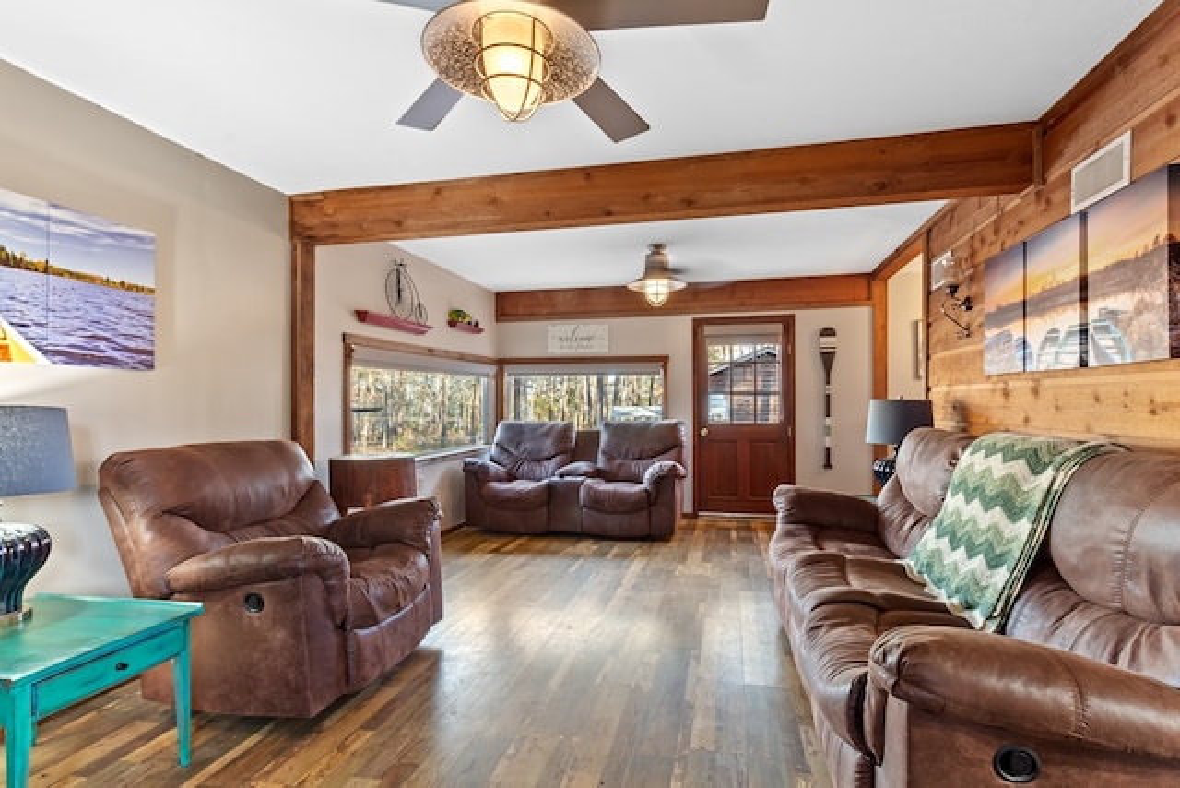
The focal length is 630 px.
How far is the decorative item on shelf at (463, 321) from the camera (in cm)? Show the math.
Edge pixels: (446, 319), (483, 329)
Real span ≈ 35.6 cm
Span in pixels = sqrt((483 - 446)^2 + (329 - 319)^2) = 38 px
Distance from the camera = focal length * real span / span in pixels = 630 * 35.6 / 38 = 590.2 cm
